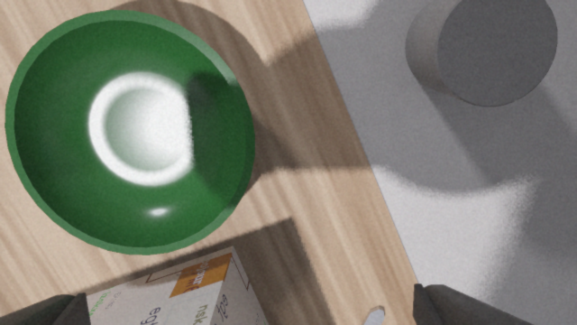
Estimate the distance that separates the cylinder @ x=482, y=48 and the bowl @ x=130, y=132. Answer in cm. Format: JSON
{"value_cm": 11.9}
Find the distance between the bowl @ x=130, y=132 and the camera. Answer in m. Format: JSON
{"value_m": 0.162}
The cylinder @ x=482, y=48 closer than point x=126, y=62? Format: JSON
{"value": true}
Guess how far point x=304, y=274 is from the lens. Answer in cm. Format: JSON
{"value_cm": 18.1}
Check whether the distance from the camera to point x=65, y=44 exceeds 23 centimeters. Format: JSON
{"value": false}
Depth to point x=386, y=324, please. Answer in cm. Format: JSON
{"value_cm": 18.7}
